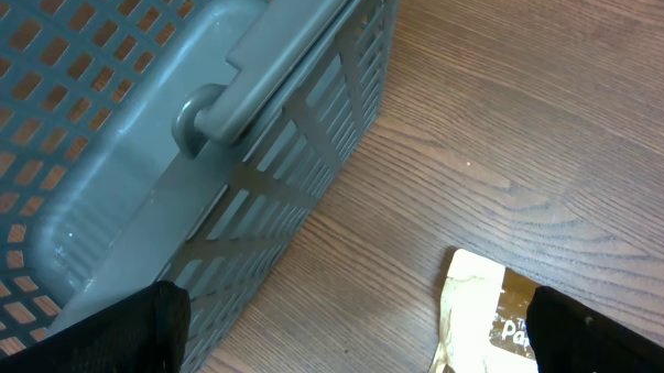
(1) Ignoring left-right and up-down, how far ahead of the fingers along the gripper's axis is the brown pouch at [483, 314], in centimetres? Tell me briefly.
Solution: Approximately 14.1 centimeters.
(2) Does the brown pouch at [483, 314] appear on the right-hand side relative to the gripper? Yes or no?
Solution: Yes.
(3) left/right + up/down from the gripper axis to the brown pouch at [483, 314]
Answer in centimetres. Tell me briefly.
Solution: It's 10.7 centimeters to the right and 15.7 centimeters down.
